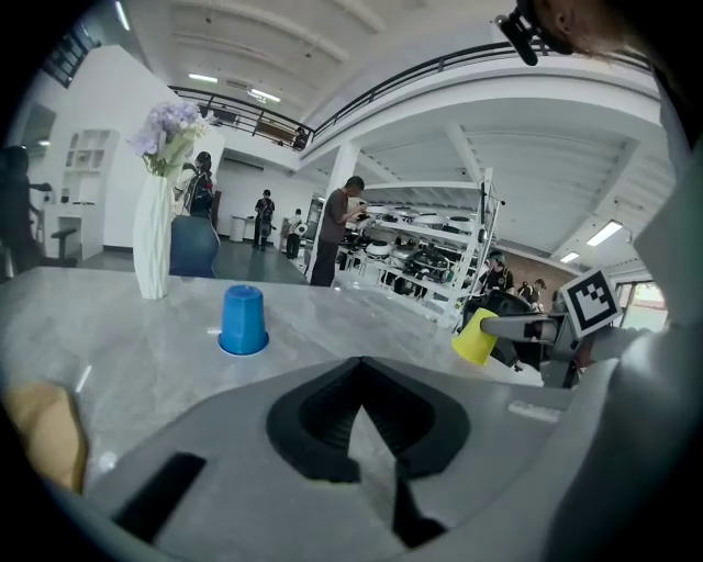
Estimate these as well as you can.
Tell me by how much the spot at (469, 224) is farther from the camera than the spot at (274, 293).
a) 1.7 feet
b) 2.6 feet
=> b)
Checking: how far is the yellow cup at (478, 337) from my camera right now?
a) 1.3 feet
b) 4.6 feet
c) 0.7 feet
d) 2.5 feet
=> c)
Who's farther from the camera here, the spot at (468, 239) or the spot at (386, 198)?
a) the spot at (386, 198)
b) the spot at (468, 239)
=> a)
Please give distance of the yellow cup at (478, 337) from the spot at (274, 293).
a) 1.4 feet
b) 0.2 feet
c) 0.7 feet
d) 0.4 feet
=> a)
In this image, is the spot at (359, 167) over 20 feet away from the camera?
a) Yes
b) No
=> b)
